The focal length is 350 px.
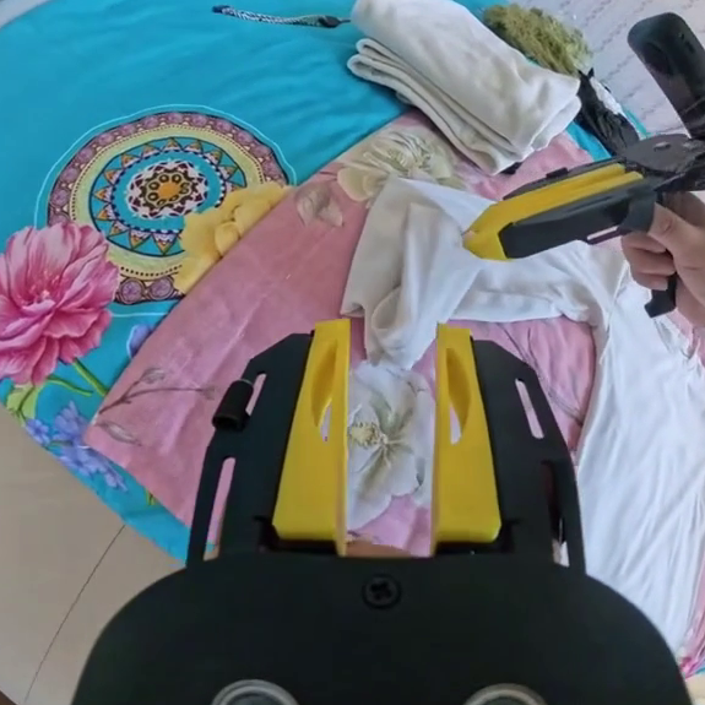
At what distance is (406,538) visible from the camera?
0.25 m

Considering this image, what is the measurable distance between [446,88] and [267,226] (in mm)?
309

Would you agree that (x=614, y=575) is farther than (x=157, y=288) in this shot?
Yes

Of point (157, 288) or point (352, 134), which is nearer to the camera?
point (157, 288)

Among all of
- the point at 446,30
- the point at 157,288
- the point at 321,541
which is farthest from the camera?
the point at 446,30

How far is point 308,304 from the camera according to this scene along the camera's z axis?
0.27 meters

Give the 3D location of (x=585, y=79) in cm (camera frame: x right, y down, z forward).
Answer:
(84.9, -102.1, 83.5)

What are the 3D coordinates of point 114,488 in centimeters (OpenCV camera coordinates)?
(-21.0, 12.1, 25.5)

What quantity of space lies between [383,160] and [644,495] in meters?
0.58

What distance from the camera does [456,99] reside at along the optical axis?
0.36 m

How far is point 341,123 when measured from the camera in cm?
36.1

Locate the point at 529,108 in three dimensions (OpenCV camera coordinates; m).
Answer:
(0.214, -0.304, 0.325)

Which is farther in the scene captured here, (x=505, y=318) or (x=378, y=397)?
(x=505, y=318)

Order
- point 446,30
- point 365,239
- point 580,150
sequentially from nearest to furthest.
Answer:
point 365,239, point 446,30, point 580,150

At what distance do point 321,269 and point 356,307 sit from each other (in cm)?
4.4

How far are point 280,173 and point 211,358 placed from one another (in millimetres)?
189

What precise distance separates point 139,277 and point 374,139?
30.5 cm

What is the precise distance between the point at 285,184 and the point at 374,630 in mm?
332

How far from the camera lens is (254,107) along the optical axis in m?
0.32

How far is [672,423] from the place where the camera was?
0.43m

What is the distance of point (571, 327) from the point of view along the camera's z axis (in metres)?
0.38

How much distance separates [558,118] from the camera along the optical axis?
365 millimetres

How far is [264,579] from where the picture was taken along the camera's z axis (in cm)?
5.2
